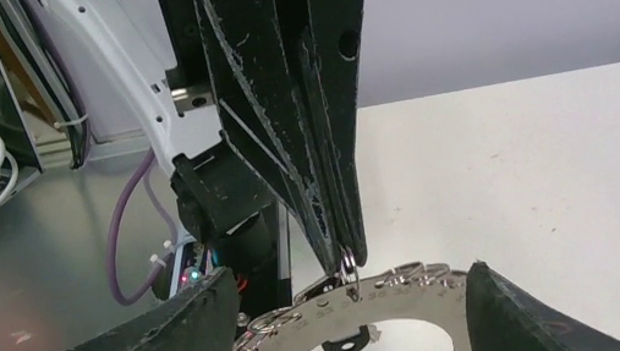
Operator: Which is farther from the spot the photo was taken from, the spot at (294,76) or the spot at (44,56)?
Robot: the spot at (44,56)
Operator: Could you work out the distance between the spot at (44,56) and the spot at (525,18)?
Robot: around 25.7 in
Operator: how far apart the spot at (130,303) and the spot at (361,125)
Robot: around 14.8 in
